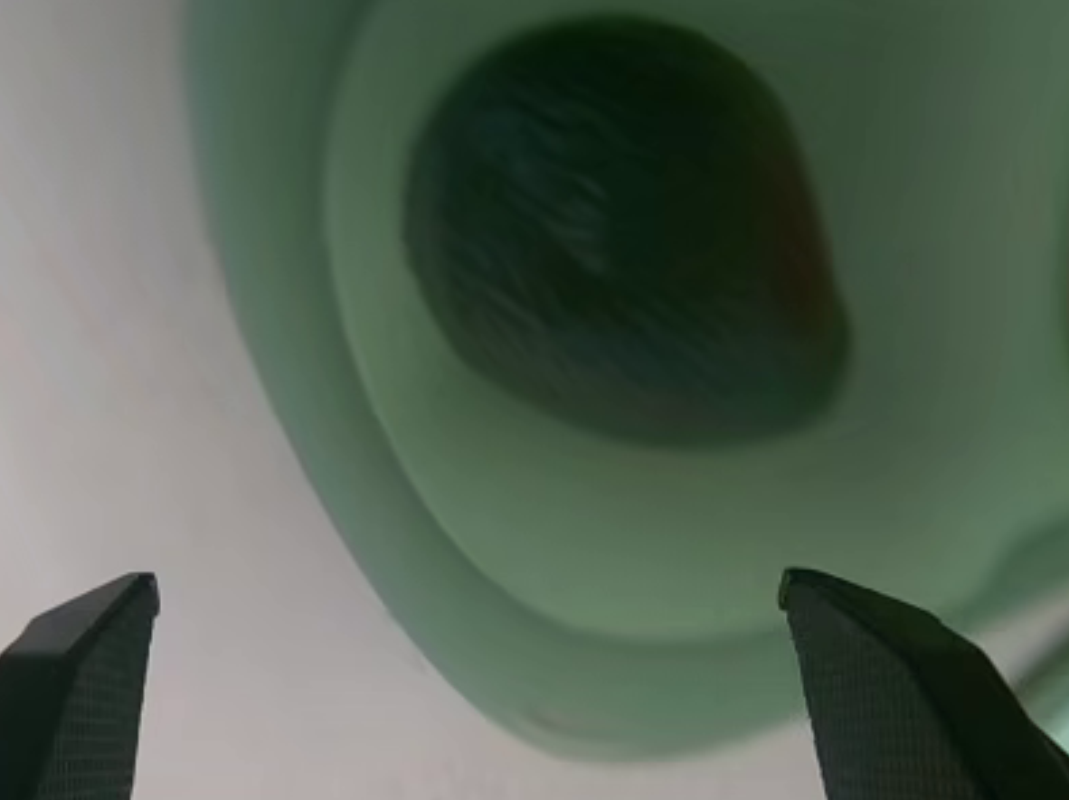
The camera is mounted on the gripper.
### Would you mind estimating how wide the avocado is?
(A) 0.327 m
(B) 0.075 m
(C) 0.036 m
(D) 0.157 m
(B)

